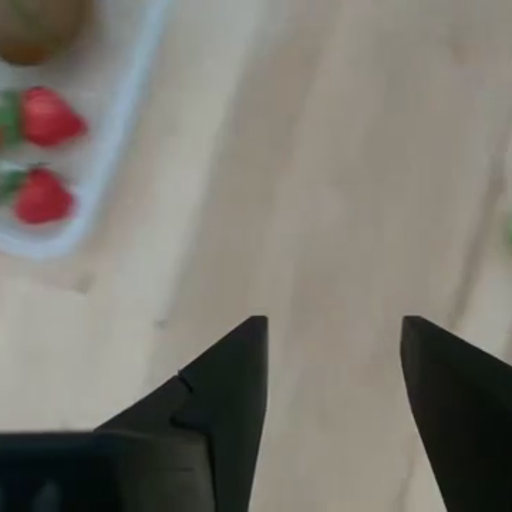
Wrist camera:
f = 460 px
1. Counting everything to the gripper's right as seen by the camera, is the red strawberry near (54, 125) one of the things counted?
no
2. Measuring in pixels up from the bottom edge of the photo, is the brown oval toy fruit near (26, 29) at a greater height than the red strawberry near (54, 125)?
yes
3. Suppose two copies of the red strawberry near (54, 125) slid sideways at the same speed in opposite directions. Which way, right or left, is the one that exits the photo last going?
right
